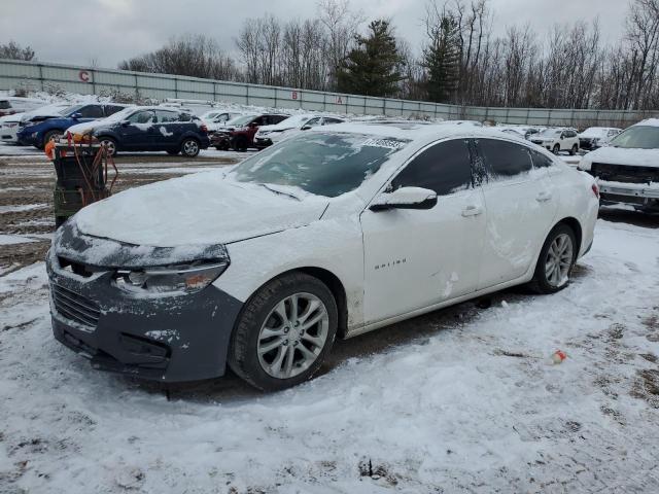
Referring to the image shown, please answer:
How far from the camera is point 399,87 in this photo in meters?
56.9

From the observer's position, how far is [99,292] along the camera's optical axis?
2869 millimetres

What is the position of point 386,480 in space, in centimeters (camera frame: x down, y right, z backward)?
(109, 27, -251)

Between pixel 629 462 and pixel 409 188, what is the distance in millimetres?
1969

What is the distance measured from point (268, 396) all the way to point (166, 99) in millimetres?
37186

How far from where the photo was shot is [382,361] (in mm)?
3701

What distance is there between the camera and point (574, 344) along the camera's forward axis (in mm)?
4102

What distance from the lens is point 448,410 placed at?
3.10m

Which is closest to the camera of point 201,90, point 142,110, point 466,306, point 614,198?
point 466,306

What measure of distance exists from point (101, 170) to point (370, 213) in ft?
15.5

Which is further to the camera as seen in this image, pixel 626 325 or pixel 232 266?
pixel 626 325

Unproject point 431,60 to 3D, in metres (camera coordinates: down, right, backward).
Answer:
(-21.35, 11.70, -61.50)

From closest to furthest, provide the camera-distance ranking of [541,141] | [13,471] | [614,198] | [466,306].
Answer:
[13,471], [466,306], [614,198], [541,141]

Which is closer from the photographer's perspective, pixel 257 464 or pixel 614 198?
pixel 257 464

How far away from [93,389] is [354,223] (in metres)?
1.86

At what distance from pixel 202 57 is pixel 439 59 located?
1245 inches

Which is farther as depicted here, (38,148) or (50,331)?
(38,148)

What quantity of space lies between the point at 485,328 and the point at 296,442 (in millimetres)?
2163

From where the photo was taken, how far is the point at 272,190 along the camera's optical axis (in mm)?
3713

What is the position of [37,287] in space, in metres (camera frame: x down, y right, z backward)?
(0.36, -2.61, -4.82)

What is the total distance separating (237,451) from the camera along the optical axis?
266cm

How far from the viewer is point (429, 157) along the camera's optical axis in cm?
404

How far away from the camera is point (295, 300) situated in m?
3.18
